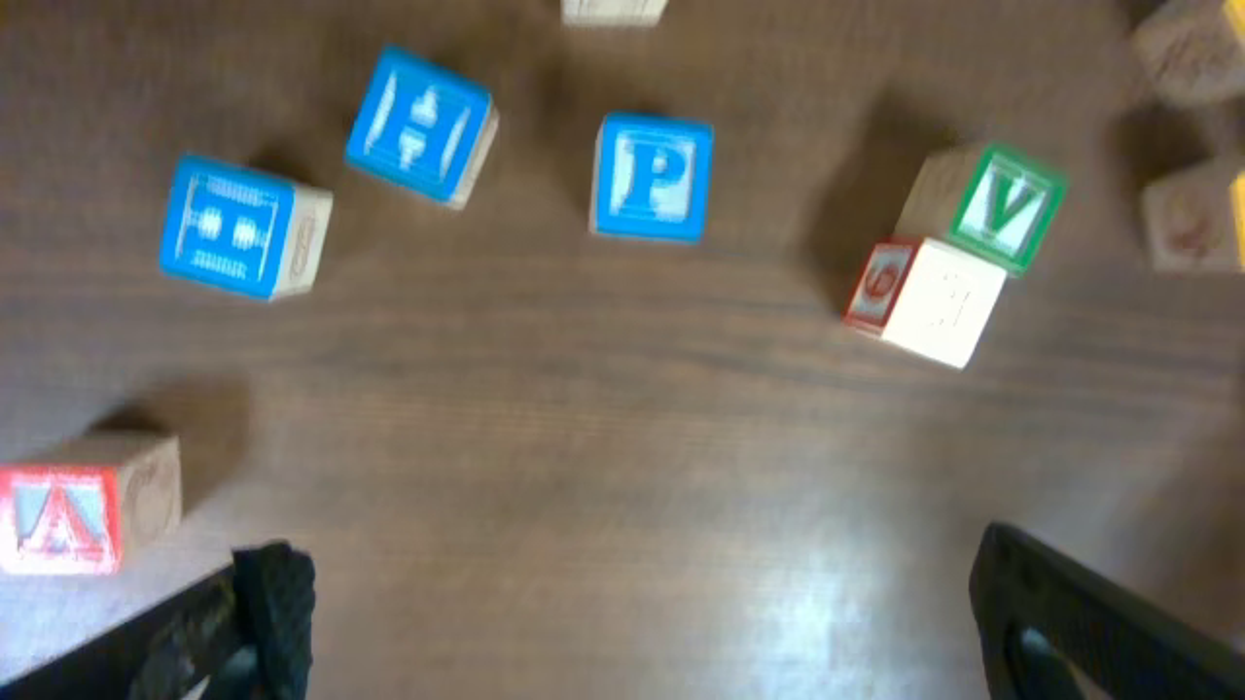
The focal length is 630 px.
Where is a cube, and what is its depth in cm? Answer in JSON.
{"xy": [425, 125], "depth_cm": 16.5}
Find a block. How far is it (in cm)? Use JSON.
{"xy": [92, 492], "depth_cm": 17.2}
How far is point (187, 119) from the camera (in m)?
0.187
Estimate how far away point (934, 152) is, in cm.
21.1
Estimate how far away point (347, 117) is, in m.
0.191
